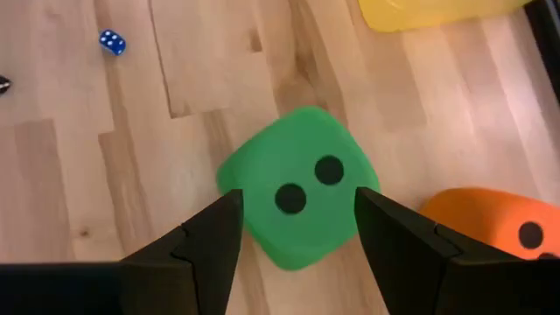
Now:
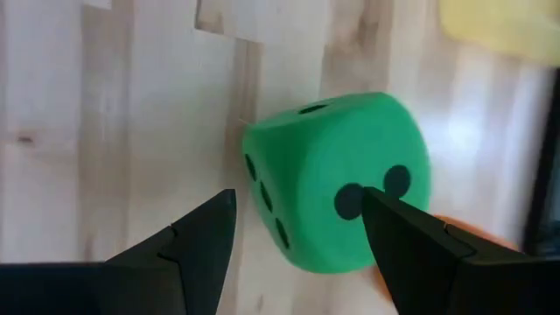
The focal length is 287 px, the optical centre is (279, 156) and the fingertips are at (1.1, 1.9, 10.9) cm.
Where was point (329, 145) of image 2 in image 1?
[256, 163]
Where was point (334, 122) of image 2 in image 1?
[256, 145]
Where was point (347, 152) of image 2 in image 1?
[274, 163]
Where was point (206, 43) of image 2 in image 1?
[181, 124]
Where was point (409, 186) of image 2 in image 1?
[343, 170]
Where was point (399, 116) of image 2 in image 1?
[315, 119]
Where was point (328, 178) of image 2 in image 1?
[263, 187]
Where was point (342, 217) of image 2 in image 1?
[288, 213]
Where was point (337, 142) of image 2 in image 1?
[261, 158]
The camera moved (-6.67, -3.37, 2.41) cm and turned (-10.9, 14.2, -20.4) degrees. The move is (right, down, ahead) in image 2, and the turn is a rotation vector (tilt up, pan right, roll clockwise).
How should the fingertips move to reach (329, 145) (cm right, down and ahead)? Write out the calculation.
In image 1: (256, 163)
Lens distortion: small
Corrected for the turn = (256, 163) rotated by (10.9, -14.2, 20.4) degrees = (191, 85)
Disparity in x = 191 − 329 = -138 px
Pixels from centre = 191 − 279 = -88 px
Depth = (focal length × move right − pixels from centre × move ahead) ÷ disparity = (287 × (-6.67) − (-88) × 2.41) ÷ (-138) = (-1914.29 − (-212.08)) ÷ (-138) = -1702.21 ÷ (-138) = 12.3 cm
Right of the camera = (x − centre x) × depth ÷ focal length = (329 − 279) × 12.3 ÷ 287 = 2.1 cm
Down from the camera = (y − centre y) × depth ÷ focal length = (145 − 156) × 12.3 ÷ 287 = -0.5 cm
From the fingertips = (right, down, depth) − fingertips = (2.1, -0.5, 12.3) − (1.1, 1.9, 10.9) = (1.0, -2.4, 1.4) cm
Between the fingers? no
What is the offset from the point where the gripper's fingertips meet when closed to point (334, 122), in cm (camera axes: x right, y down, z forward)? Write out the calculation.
In image 1: (256, 145)
Lens distortion: small
Corrected for the turn = (256, 145) rotated by (10.9, -14.2, 20.4) degrees = (197, 67)
Disparity in x = 197 − 334 = -137 px
Pixels from centre = 197 − 279 = -82 px
Depth = (focal length × move right − pixels from centre × move ahead) ÷ disparity = (287 × (-6.67) − (-82) × 2.41) ÷ (-137) = (-1914.29 − (-197.62)) ÷ (-137) = -1716.67 ÷ (-137) = 12.5 cm
Right of the camera = (x − centre x) × depth ÷ focal length = (334 − 279) × 12.5 ÷ 287 = 2.4 cm
Down from the camera = (y − centre y) × depth ÷ focal length = (122 − 156) × 12.5 ÷ 287 = -1.5 cm
From the fingertips = (right, down, depth) − fingertips = (2.4, -1.5, 12.5) − (1.1, 1.9, 10.9) = (1.3, -3.4, 1.6) cm
Between the fingers? no
